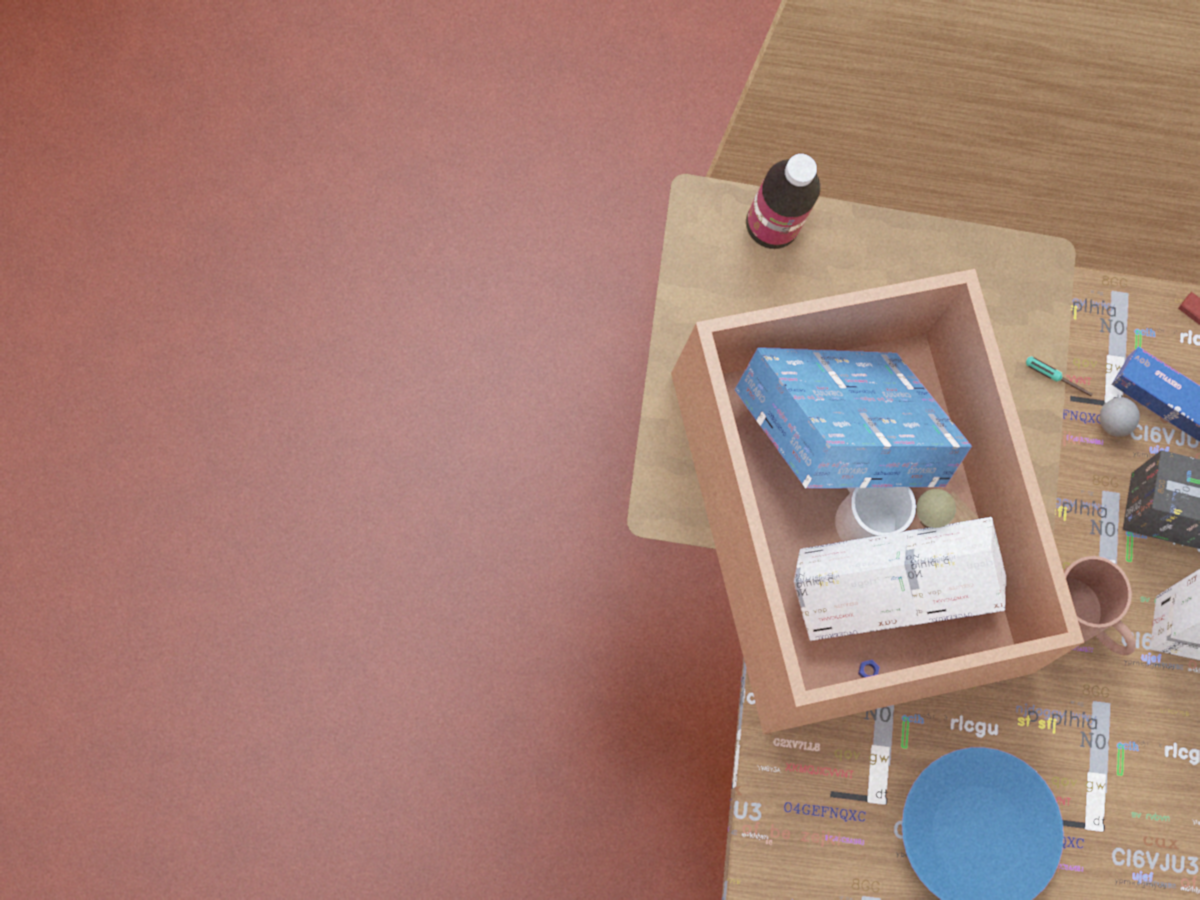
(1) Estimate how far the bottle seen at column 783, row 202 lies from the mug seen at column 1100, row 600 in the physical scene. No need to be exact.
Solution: That's roughly 0.5 meters.
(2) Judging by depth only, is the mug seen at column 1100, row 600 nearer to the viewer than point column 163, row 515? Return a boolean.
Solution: true
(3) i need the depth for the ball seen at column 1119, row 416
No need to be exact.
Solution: Looks like 2.6 meters.
